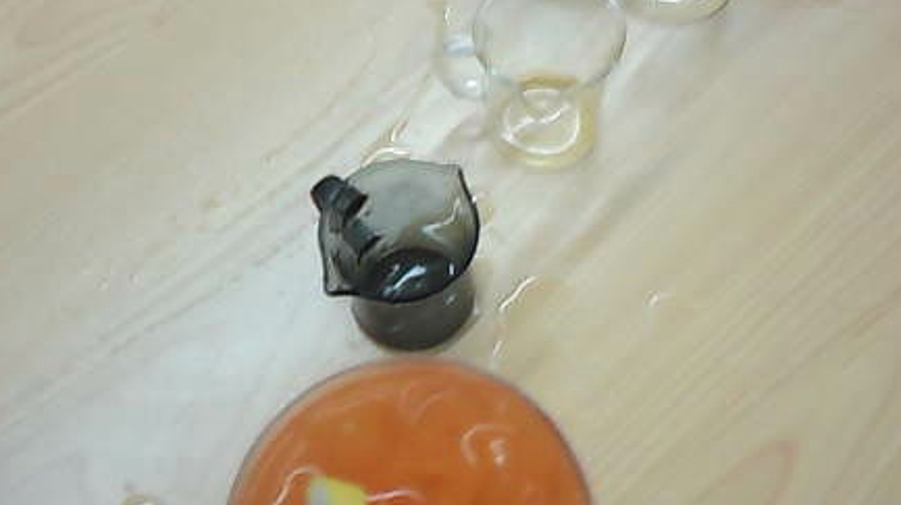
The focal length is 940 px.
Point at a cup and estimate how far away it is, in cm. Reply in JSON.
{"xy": [537, 55], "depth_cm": 44.4}
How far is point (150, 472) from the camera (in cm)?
37.3
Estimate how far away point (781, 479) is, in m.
0.363
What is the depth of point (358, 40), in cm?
45.0
